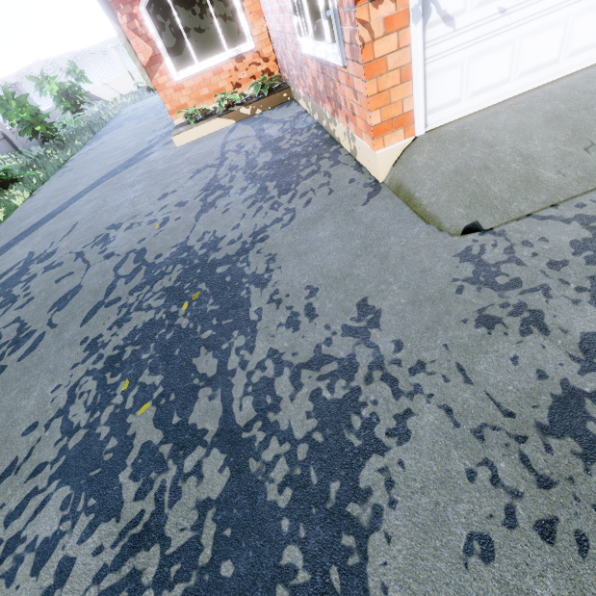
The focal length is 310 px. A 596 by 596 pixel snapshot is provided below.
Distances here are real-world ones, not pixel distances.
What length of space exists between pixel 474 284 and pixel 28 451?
3399mm

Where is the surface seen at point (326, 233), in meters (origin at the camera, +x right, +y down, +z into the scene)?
(0.28, -0.63, 3.00)

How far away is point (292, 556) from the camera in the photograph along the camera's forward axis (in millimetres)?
1400

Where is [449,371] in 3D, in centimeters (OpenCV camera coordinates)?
(85, 41, 173)

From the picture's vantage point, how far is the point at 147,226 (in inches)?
176

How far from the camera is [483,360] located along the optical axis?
67.4 inches

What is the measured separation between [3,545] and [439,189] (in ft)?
12.9

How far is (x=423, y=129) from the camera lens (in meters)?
3.00

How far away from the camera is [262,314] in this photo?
251cm

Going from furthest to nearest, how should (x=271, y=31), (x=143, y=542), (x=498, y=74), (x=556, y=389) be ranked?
(x=271, y=31) > (x=498, y=74) > (x=143, y=542) > (x=556, y=389)

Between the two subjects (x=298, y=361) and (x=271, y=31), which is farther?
(x=271, y=31)

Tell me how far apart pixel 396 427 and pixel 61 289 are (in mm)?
4297

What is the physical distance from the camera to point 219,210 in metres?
4.12

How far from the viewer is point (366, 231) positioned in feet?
9.27

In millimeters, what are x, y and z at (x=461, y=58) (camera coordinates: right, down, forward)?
(1508, -2207, 2783)

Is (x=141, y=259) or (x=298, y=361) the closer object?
(x=298, y=361)

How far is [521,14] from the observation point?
2.65m

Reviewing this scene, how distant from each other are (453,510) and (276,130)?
608cm

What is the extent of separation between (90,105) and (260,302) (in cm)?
2242

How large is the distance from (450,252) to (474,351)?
88cm

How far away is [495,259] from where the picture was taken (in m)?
2.16

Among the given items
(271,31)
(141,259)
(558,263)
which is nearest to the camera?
(558,263)

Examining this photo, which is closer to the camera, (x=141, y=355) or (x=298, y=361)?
(x=298, y=361)
